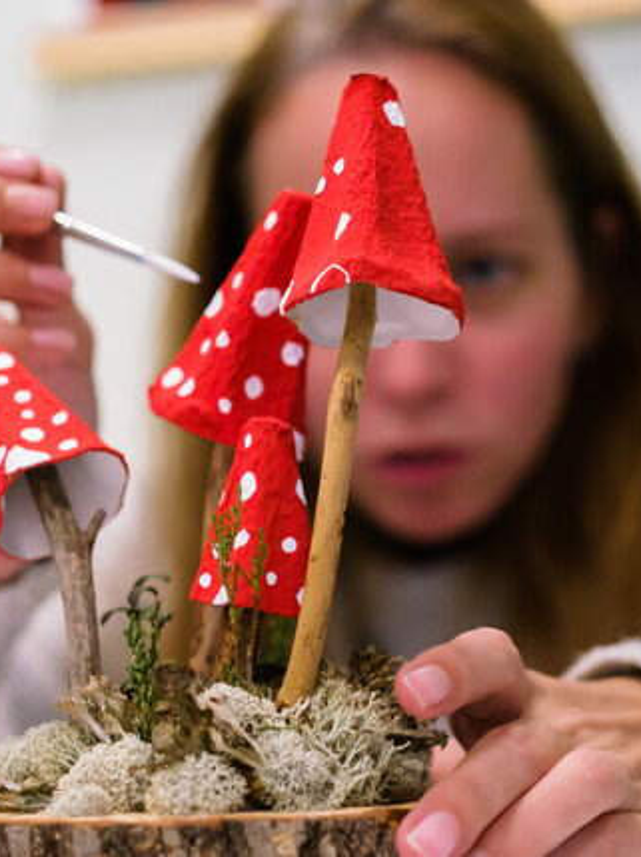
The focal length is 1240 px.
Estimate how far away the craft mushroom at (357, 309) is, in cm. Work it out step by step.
Edges: (381, 76), (278, 704)
Real size ≈ 18.2 cm
Apparent size = √((381 − 278)² + (704 − 76)²) = 636 px
Distance = focal length × real size ÷ apparent size = 1240 × 18.2 ÷ 636 = 35.5 cm
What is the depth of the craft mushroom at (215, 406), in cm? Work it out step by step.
Edges: (297, 190), (200, 670)
Real size ≈ 15.3 cm
Apparent size = √((297 − 200)² + (670 − 190)²) = 490 px
Distance = focal length × real size ÷ apparent size = 1240 × 15.3 ÷ 490 = 38.7 cm
